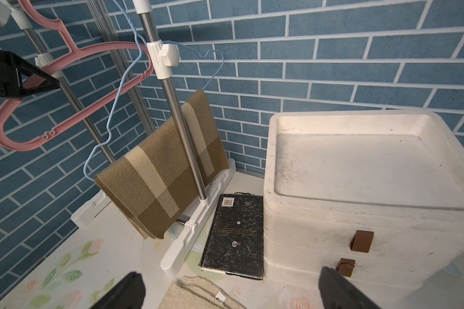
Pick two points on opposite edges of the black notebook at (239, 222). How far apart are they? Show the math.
Physical span ≈ 22.3 cm
Edges: (230, 274), (244, 194)
Span in pixels = √((244 - 230)² + (274 - 194)²) = 81 px
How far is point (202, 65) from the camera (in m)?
0.542
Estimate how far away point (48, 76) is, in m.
0.338
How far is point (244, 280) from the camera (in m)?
0.438
